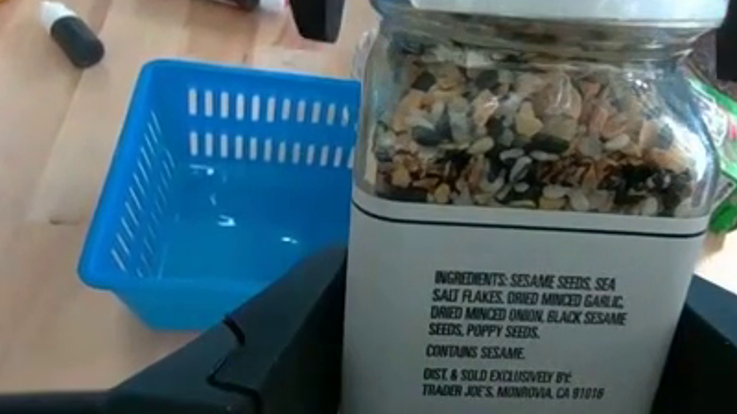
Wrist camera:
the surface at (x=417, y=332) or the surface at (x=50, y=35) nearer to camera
The surface at (x=417, y=332)

